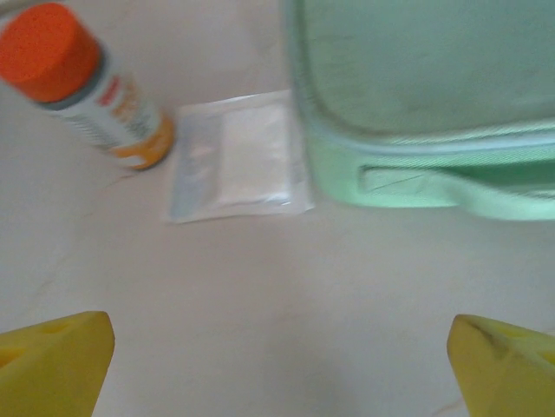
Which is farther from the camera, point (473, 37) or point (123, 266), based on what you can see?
point (123, 266)

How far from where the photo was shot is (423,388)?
0.180m

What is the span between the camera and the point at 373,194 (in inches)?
7.55

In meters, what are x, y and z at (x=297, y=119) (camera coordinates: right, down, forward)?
(0.015, -0.063, 0.241)

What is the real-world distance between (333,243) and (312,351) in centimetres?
6.5

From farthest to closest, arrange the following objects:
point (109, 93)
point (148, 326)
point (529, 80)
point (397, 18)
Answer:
point (148, 326)
point (109, 93)
point (397, 18)
point (529, 80)

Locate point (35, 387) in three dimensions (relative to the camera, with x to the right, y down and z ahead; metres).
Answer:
(-0.048, 0.035, 0.067)

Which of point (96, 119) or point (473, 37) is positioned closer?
point (473, 37)

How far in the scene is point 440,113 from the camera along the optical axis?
133 millimetres

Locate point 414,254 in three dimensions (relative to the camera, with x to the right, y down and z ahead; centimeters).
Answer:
(8.2, 2.7, 20.2)

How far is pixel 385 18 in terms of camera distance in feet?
0.516

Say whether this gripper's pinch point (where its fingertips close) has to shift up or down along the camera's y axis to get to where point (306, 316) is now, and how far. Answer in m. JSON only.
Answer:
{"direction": "down", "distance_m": 0.031}

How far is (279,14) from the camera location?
0.290 m

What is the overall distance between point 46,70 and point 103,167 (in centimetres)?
11.8

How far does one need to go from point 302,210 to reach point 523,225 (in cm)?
12.8

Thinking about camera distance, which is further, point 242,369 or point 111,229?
point 111,229

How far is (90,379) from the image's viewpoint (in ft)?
0.280

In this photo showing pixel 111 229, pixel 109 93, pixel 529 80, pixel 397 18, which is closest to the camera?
pixel 529 80

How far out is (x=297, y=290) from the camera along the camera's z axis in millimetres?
211

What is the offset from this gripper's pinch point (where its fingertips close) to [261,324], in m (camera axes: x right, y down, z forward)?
(-0.010, 0.037, 0.115)

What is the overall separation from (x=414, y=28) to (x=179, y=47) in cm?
22.0

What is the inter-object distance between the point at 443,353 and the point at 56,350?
183 mm

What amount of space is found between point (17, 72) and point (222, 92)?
13.8 cm

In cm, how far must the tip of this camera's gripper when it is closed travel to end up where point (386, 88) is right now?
10.8

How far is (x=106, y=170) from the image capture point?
0.900ft

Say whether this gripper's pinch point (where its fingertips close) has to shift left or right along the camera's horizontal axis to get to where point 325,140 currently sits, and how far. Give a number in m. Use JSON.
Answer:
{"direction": "right", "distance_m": 0.020}

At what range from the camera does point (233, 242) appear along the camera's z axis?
0.755 ft
